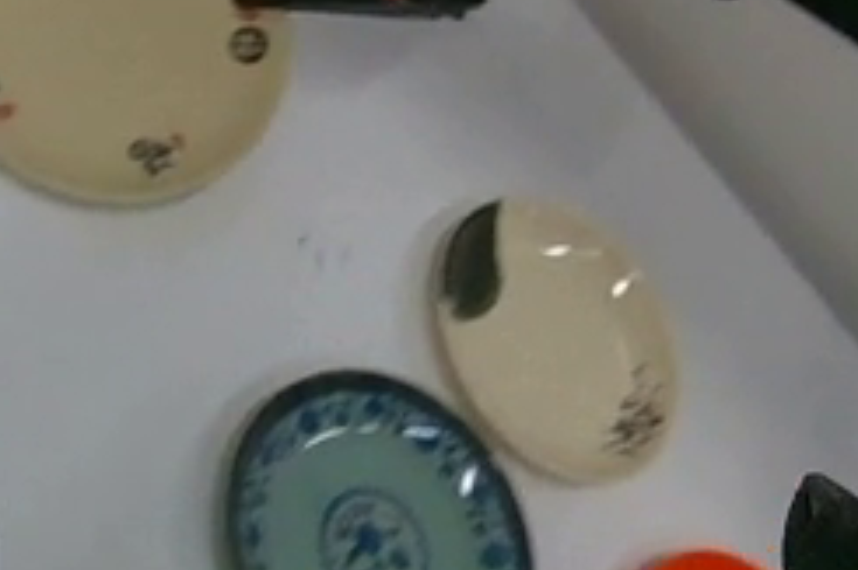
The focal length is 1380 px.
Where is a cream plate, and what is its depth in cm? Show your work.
Location: (551, 319)
Opposite edges: (489, 203), (624, 472)
Span in the image = √((624 - 489)² + (472 - 203)²) = 301 px
Actual span ≈ 14.9 cm
Depth = focal length × actual span / span in the image = 1380 × 14.9 / 301 = 68.3 cm
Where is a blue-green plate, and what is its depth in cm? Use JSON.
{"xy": [379, 554], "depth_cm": 57.1}
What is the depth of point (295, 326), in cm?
59.6
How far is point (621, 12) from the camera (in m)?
0.83
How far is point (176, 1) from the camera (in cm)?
62.4
